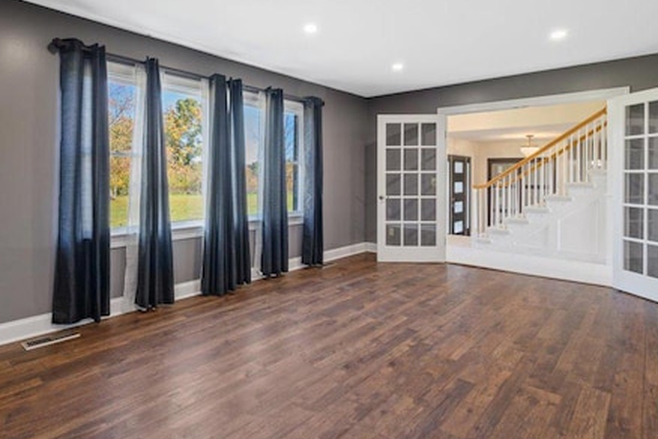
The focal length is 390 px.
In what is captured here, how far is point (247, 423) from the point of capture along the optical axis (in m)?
2.00

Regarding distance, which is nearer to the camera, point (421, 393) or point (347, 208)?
point (421, 393)

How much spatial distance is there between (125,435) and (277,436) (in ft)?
2.35

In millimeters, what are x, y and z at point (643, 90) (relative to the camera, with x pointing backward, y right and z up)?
(-4317, 3181, 1337)

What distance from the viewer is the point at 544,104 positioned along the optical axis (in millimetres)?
5132

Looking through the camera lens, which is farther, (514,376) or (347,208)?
(347,208)

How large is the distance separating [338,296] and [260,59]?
270 cm

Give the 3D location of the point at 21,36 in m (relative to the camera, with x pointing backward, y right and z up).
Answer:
(-2.64, -2.31, 1.37)

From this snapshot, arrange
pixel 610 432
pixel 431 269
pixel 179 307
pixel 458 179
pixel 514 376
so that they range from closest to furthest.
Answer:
1. pixel 610 432
2. pixel 514 376
3. pixel 179 307
4. pixel 431 269
5. pixel 458 179

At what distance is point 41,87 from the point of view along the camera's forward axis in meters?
2.76

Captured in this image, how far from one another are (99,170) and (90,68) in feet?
2.76

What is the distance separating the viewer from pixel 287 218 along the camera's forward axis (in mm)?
5010

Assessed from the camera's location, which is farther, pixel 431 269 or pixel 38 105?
pixel 431 269

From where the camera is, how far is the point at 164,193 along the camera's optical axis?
139 inches

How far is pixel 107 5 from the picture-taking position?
2753mm

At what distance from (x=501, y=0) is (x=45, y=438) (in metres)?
3.90

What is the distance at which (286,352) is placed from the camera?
2797 mm

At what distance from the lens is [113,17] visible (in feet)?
9.74

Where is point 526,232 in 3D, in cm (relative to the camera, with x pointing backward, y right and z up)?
(-679, 314, -17)

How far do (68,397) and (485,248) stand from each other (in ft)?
21.1

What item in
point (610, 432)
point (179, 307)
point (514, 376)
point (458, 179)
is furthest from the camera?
point (458, 179)

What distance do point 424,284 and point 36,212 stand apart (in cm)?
385

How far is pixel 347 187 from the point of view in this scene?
20.2 feet
